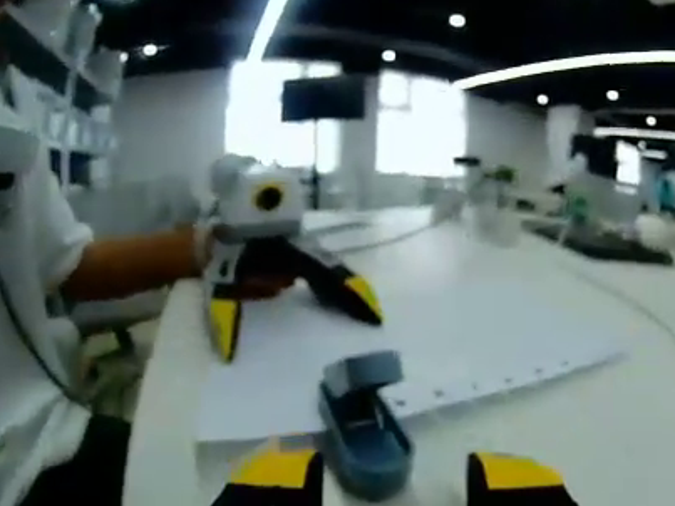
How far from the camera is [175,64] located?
158.83 inches

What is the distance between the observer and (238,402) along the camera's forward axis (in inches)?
7.14

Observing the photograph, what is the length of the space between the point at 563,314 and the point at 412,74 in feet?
17.929

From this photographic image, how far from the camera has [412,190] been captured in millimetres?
4947

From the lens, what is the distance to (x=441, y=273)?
430 millimetres

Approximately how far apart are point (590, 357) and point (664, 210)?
12.915 ft

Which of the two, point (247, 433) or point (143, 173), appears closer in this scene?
point (247, 433)

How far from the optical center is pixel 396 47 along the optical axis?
405.3 cm

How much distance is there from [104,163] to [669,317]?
12.798ft

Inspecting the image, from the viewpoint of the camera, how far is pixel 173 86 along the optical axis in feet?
13.464

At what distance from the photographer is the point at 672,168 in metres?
2.531

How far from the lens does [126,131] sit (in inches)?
158.18

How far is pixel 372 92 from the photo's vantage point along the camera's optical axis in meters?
4.816

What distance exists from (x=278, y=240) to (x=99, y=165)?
11.515 ft

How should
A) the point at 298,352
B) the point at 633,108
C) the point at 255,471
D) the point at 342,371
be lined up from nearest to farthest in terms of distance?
the point at 255,471 < the point at 342,371 < the point at 298,352 < the point at 633,108

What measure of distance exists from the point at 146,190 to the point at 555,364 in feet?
6.579

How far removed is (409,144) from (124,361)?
4655 millimetres

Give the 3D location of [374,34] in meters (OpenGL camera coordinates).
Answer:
(0.352, 2.730, -3.812)

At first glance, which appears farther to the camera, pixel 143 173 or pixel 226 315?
pixel 143 173

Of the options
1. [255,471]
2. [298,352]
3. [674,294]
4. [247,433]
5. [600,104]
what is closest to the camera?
[255,471]

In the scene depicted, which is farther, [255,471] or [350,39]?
[350,39]

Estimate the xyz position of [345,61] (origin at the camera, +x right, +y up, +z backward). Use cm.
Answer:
(3.3, 278.1, -462.9)

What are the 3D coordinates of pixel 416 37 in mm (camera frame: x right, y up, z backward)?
(900, 2831, -3945)
